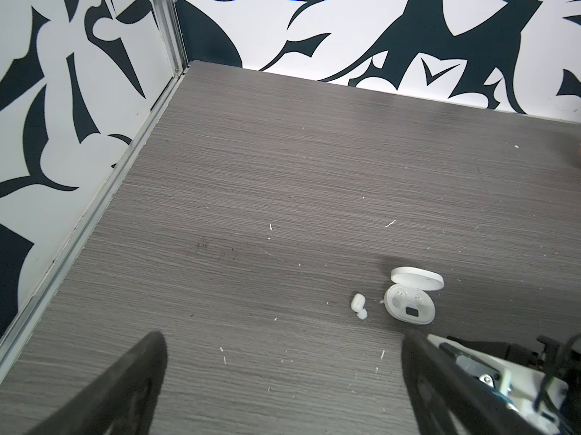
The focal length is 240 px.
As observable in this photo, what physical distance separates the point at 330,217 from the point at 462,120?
1.312 feet

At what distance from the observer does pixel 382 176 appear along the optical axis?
437mm

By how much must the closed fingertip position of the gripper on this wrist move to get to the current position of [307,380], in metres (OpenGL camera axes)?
(0.023, -0.122, -0.183)

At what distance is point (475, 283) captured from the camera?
35.7cm

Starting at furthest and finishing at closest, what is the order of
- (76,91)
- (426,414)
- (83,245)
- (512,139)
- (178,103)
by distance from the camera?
1. (512,139)
2. (178,103)
3. (76,91)
4. (83,245)
5. (426,414)

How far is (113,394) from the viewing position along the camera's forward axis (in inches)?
2.64

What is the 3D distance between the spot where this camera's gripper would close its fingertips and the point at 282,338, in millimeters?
219

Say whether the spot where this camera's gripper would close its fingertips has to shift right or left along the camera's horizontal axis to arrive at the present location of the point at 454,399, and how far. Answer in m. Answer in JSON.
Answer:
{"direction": "right", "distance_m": 0.049}

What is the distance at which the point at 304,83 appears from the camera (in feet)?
1.806

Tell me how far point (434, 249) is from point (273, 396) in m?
0.291

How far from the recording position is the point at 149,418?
88mm

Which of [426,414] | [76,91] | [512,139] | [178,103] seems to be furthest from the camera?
[512,139]

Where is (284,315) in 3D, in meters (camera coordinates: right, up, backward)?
(-0.008, -0.114, -0.309)

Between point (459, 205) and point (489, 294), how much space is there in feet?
0.457

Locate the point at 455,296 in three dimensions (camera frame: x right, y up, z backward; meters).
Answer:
(0.225, -0.100, -0.345)

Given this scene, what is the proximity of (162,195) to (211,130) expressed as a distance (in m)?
0.154

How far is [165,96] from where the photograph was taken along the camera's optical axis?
55.1 cm

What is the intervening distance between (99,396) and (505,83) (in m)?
0.804

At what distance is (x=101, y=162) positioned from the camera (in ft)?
1.364

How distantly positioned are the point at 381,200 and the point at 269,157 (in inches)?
8.04

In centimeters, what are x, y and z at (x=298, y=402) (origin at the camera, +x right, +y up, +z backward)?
(0.8, -18.6, -26.9)

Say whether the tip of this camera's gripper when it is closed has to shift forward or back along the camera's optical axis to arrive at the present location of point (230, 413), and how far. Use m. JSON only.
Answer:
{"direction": "forward", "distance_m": 0.162}

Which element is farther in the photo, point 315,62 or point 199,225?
point 315,62

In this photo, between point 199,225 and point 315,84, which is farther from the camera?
point 315,84

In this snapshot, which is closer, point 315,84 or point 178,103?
point 178,103

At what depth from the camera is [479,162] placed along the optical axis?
47.9 centimetres

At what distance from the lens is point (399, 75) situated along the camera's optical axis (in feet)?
1.867
